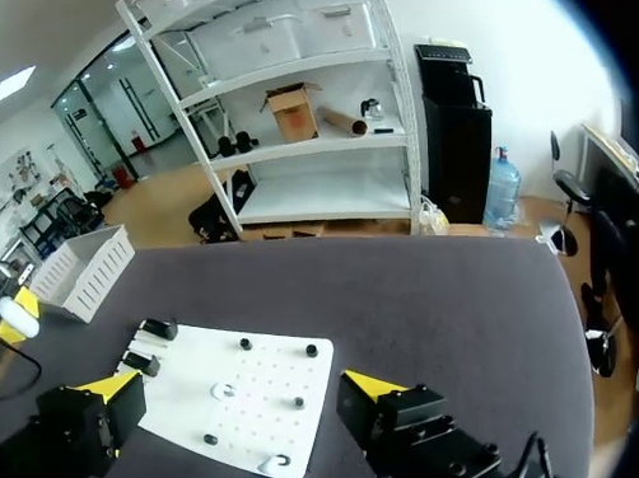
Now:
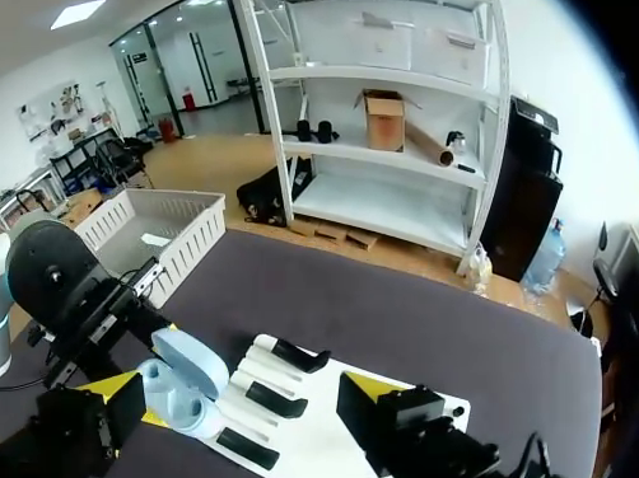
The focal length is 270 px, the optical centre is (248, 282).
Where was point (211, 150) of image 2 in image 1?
[165, 186]
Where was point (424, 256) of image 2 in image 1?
[375, 228]
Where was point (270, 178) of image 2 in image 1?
[214, 198]
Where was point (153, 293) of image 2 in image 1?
[79, 310]
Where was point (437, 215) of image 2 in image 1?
[378, 186]
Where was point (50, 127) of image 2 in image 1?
[12, 198]
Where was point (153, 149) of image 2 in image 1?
[112, 198]
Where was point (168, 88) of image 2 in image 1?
[113, 137]
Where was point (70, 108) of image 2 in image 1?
[28, 176]
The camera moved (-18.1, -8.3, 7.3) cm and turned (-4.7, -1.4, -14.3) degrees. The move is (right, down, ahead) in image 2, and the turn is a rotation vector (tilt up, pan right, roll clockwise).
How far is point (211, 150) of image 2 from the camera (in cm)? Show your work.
Match in image 1: (165, 186)
Lens distortion: too large to triangulate
Depth by eye ≈ 323.1 cm
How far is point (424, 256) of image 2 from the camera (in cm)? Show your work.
Match in image 1: (375, 228)
Lens distortion: too large to triangulate
Depth by eye ≈ 133.6 cm
